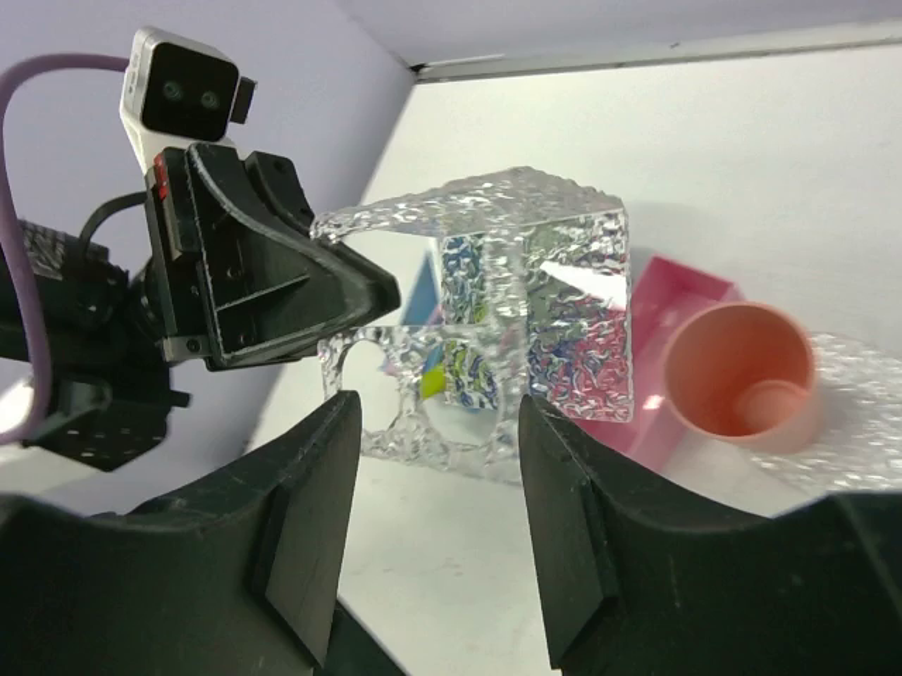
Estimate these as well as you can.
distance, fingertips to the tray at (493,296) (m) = 0.052
